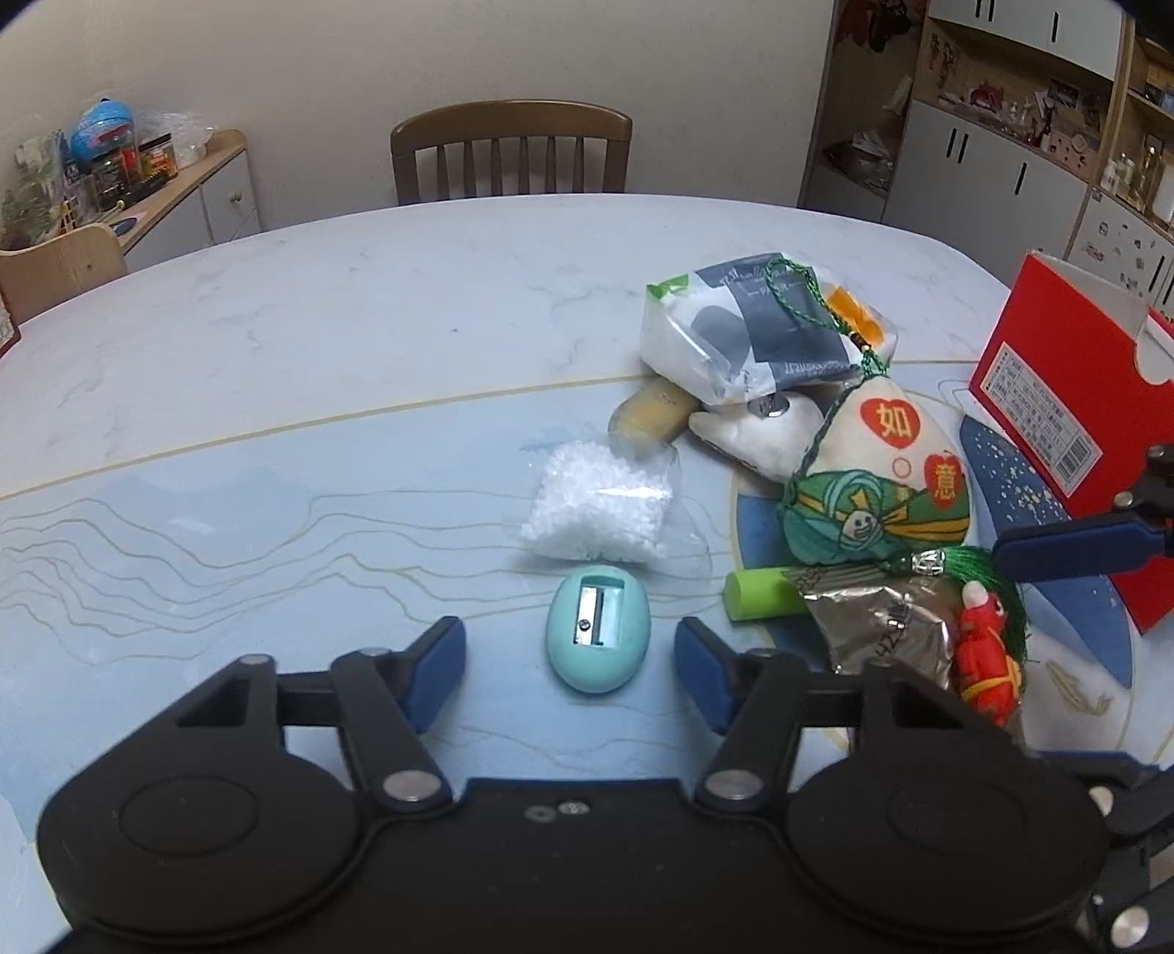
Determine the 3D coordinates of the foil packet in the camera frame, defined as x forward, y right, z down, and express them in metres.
(0.145, 0.089, 0.034)
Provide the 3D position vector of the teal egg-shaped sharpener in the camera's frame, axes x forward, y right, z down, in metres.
(0.155, 0.007, 0.035)
